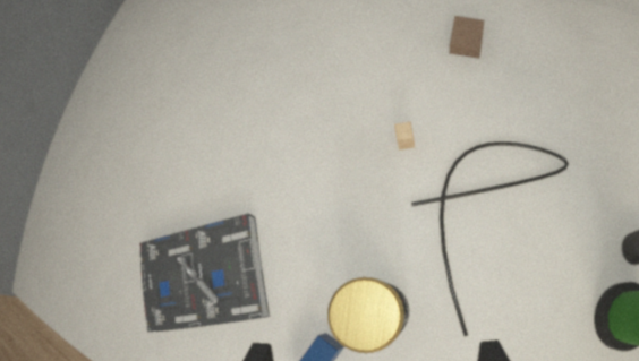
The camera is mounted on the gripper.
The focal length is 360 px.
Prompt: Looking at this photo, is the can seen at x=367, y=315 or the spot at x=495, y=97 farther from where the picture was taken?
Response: spot at x=495, y=97

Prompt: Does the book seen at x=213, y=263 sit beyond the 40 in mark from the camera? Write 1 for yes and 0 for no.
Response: 0

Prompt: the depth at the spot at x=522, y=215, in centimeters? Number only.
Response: 40.3

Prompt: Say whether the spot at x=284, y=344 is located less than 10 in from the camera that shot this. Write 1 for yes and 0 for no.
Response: 0

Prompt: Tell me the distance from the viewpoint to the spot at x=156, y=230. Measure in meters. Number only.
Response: 0.556

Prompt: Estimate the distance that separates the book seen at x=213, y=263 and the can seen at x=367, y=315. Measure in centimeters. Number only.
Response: 25.1

